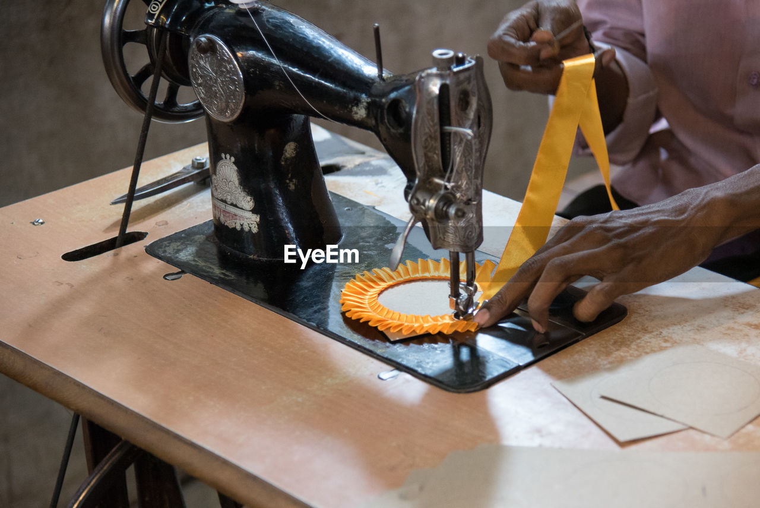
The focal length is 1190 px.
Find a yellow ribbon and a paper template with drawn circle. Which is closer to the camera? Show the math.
Yellow ribbon: pixel (556, 166), depth ≈ 94.1 cm
Paper template with drawn circle: pixel (611, 409), depth ≈ 75.3 cm
Comparison: 75.3 < 94.1
Closer: paper template with drawn circle
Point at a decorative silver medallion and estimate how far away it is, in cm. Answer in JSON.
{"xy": [216, 78], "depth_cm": 89.0}
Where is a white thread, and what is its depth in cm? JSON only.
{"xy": [284, 67], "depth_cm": 86.2}
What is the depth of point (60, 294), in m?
0.912
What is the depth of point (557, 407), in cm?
75.9
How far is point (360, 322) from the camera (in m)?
0.846
